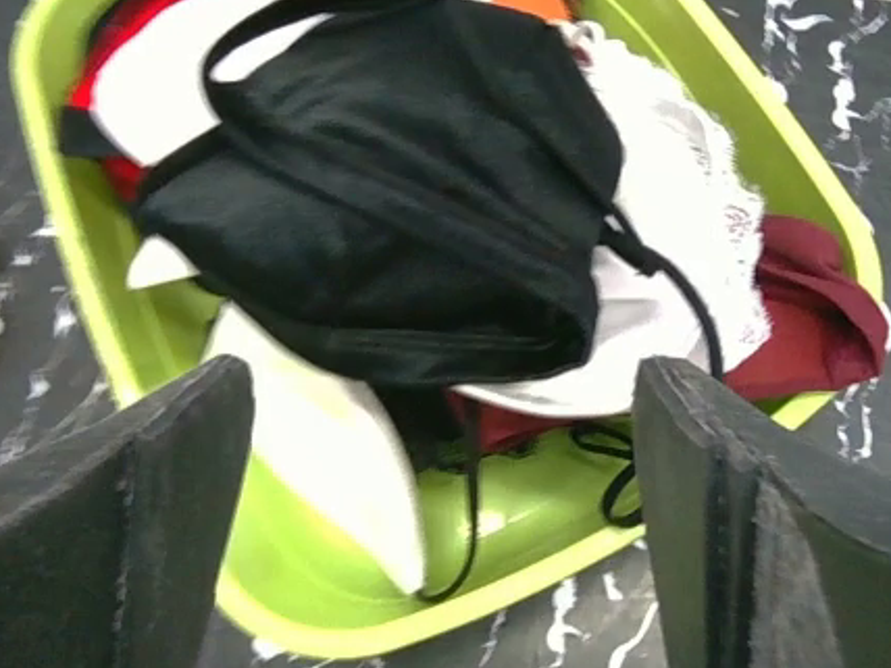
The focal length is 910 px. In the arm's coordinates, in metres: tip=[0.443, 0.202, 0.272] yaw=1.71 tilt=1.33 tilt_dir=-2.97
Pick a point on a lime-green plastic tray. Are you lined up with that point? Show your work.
Lime-green plastic tray: pixel (309, 594)
Where the gripper would land if lowered vertically: (530, 556)
Offset right in the image ~ -0.083 m
Offset up in the image ~ -0.011 m
Image right, in the arm's axes = (cos(yaw), sin(yaw)) = (cos(1.71), sin(1.71)) = (-0.139, 0.990)
Image up, in the arm's axes = (-sin(yaw), cos(yaw)) = (-0.990, -0.139)
Move = offset right * image right + offset up * image up = -0.083 * (-0.139, 0.990) + (-0.011) * (-0.990, -0.139) = (0.022, -0.081) m
New position = tip + move = (0.443, 0.202) + (0.022, -0.081) = (0.465, 0.121) m
Distance to move = sqrt(0.022**2 + (-0.081)**2) = 0.084 m
Lined up (within 0.02 m)? 0.084 >= 0.02, so no
